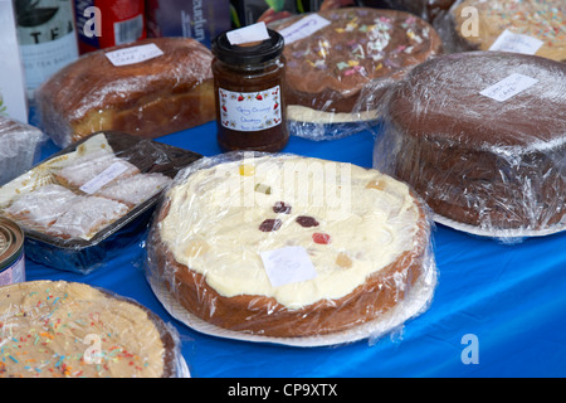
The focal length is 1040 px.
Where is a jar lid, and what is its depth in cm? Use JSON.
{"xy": [248, 49], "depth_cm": 100.5}
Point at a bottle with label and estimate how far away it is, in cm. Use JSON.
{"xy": [250, 93], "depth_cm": 101.6}
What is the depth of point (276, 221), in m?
0.90
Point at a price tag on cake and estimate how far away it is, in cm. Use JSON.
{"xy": [133, 54], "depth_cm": 114.2}
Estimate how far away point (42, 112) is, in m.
1.13
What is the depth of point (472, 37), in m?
1.22
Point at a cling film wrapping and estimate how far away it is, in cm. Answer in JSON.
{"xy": [289, 251], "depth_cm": 86.9}
